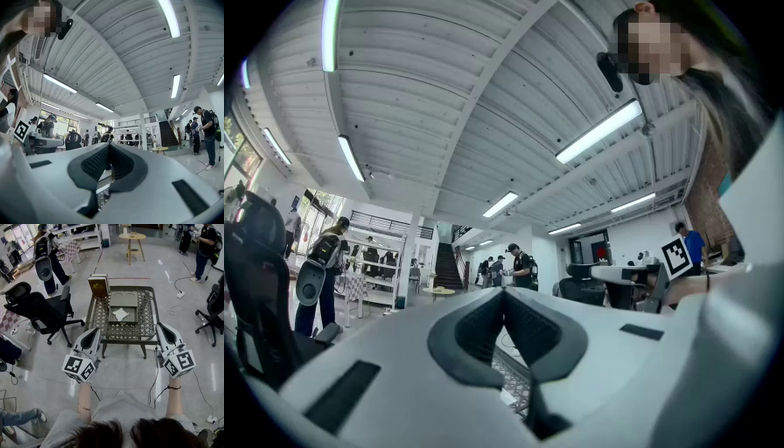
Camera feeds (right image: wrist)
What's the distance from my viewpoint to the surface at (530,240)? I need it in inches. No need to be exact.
175 inches
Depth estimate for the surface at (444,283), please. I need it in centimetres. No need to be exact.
506 centimetres
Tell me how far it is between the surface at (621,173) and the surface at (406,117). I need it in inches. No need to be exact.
156 inches
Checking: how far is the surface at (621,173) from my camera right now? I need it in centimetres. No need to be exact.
214 centimetres
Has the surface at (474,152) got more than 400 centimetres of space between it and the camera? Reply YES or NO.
NO
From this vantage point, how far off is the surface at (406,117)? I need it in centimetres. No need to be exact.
126 centimetres
